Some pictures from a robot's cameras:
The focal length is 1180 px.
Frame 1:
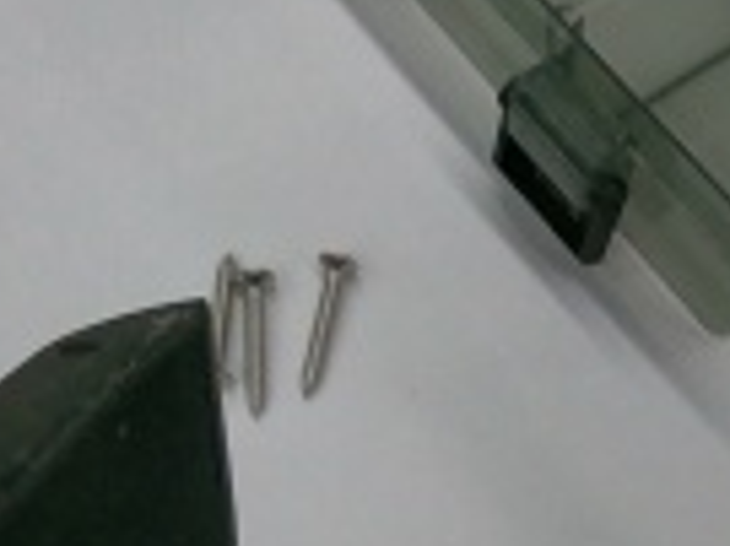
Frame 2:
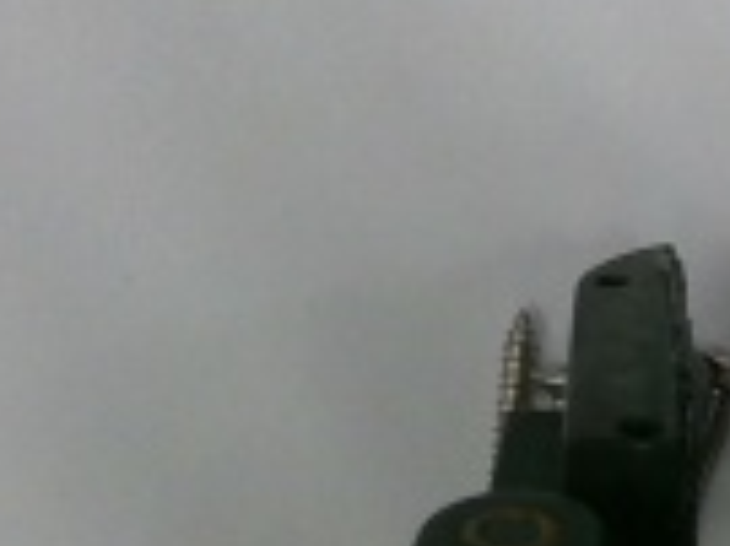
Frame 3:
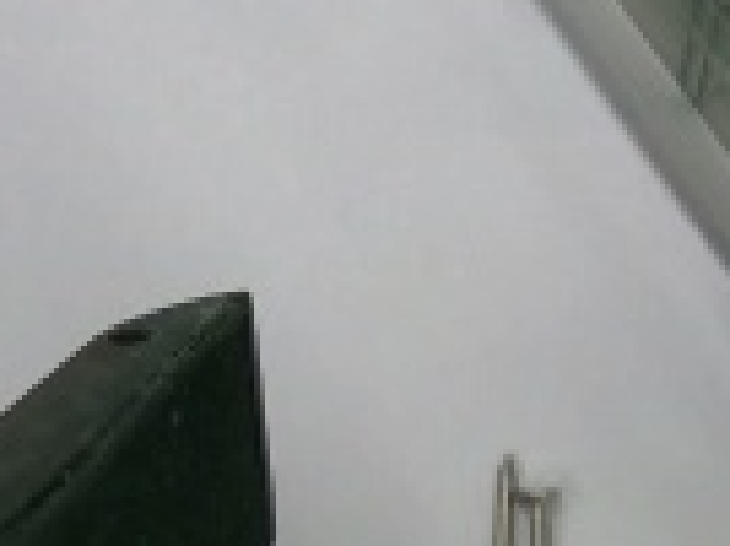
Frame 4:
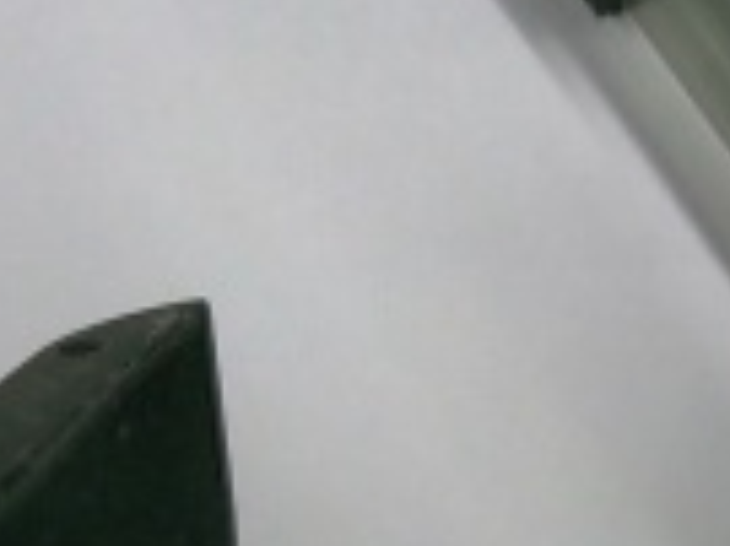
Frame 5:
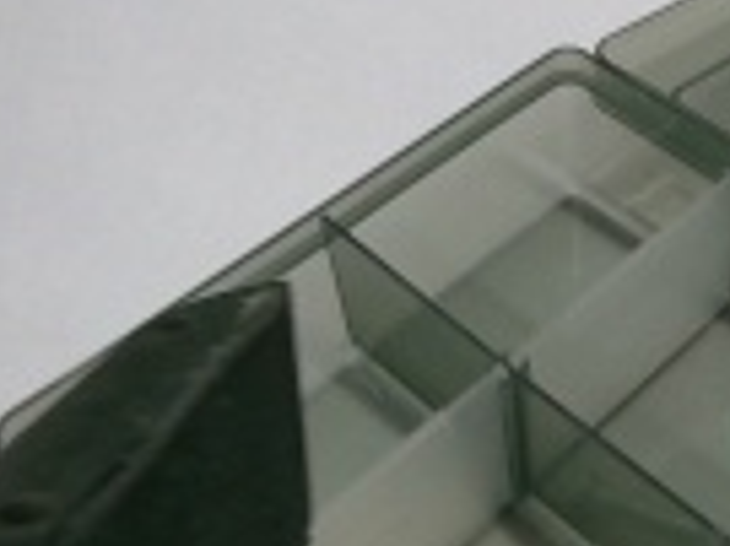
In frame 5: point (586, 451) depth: 18.1 cm
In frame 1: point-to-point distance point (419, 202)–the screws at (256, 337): 3.7 cm
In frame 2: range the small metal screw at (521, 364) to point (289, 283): 2.4 cm
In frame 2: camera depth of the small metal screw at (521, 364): 11.1 cm
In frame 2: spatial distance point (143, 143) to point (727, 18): 5.8 cm
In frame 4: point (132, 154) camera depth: 19.5 cm
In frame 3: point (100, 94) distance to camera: 20.6 cm
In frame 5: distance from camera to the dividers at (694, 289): 22.0 cm
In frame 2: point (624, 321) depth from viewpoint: 8.4 cm
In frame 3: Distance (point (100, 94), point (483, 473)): 8.8 cm
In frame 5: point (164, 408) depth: 7.8 cm
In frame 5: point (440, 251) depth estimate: 24.3 cm
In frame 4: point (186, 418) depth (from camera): 8.8 cm
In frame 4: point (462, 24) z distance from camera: 19.4 cm
